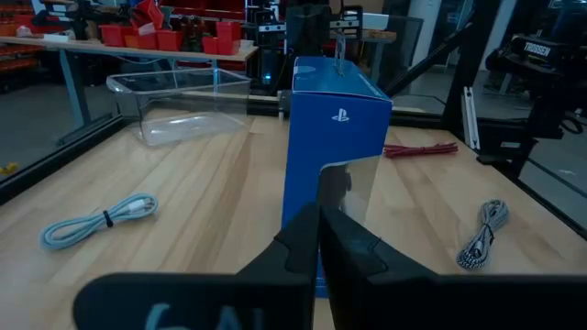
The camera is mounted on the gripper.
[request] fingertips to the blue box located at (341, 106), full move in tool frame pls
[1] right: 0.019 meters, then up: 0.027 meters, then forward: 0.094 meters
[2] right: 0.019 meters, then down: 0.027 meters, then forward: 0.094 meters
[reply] [1]
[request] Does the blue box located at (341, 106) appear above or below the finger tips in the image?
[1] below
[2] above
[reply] [2]
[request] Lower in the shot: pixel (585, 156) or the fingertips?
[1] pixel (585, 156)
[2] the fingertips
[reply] [2]
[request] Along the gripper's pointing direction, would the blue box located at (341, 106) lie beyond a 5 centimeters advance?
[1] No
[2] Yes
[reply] [2]
